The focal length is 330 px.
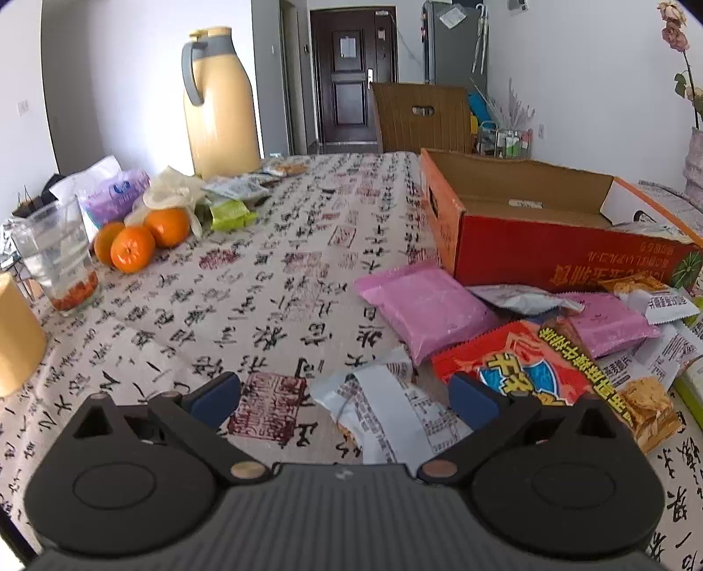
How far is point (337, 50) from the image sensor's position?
3.662 m

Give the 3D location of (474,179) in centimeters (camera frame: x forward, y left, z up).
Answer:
(40.9, -17.7, 15.8)

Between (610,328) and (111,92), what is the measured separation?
376.6 centimetres

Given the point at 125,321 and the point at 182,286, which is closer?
the point at 125,321

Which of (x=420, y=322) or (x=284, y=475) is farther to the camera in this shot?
(x=420, y=322)

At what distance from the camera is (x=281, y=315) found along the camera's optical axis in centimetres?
24.5

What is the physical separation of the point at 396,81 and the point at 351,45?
81.9 cm

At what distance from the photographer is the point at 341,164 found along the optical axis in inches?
23.80

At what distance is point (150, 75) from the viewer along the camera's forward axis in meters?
2.095

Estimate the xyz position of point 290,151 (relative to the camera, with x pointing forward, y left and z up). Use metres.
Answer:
(3.357, 0.611, 1.571)

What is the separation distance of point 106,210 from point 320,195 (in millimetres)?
300

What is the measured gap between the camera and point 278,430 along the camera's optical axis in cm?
16.5

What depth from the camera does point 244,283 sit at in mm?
284

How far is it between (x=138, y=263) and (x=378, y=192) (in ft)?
1.096

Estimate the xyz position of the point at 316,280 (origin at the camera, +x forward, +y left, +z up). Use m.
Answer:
(0.280, 0.025, 0.011)

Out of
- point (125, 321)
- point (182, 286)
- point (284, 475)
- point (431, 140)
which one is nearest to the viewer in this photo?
point (284, 475)

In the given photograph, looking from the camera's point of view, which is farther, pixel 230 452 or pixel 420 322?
pixel 420 322

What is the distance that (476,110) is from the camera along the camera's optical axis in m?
2.220

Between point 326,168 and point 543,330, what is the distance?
51.0cm

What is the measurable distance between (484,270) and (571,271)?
0.270ft

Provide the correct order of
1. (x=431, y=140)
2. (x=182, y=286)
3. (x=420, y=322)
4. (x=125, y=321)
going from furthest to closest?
(x=431, y=140) → (x=182, y=286) → (x=125, y=321) → (x=420, y=322)

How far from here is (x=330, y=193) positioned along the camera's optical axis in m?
0.464

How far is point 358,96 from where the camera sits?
4038mm
